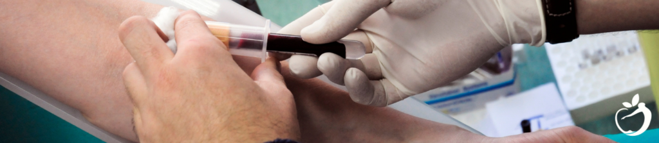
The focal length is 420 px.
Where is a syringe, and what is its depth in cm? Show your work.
Pixel: (277, 42)
Opposite edges: (211, 31), (365, 52)
Span in pixels = sqrt((365 - 211)**2 + (52 - 31)**2) = 155 px
Physical span ~ 11.9 cm
Depth = focal length * physical span / span in pixels = 420 * 11.9 / 155 = 32.2 cm
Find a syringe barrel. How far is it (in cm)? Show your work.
Pixel: (242, 38)
Opposite edges: (208, 28), (266, 45)
Span in pixels = sqrt((266 - 208)**2 + (45 - 28)**2) = 60 px
Physical span ~ 4.6 cm
Depth = focal length * physical span / span in pixels = 420 * 4.6 / 60 = 32.2 cm
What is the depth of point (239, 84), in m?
0.261
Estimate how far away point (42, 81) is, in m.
0.327
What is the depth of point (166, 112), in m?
0.250
